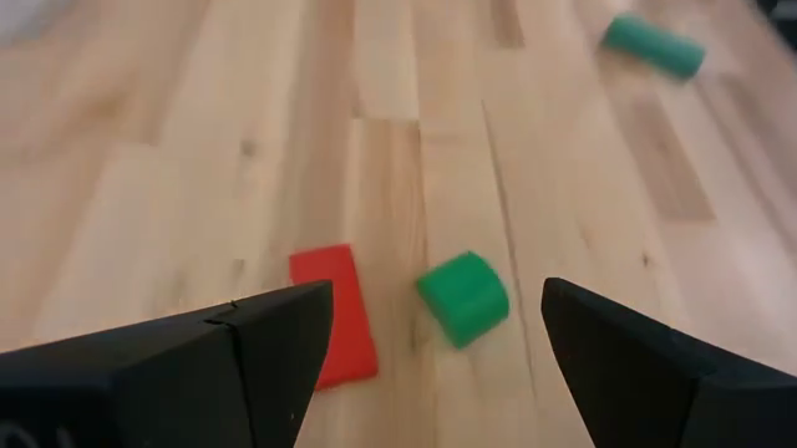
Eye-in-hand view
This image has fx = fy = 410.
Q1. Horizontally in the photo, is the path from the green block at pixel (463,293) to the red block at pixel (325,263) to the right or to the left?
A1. Left.

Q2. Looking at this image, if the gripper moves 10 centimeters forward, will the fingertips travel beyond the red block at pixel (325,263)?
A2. Yes.

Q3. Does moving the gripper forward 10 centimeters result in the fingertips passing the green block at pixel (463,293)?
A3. Yes.

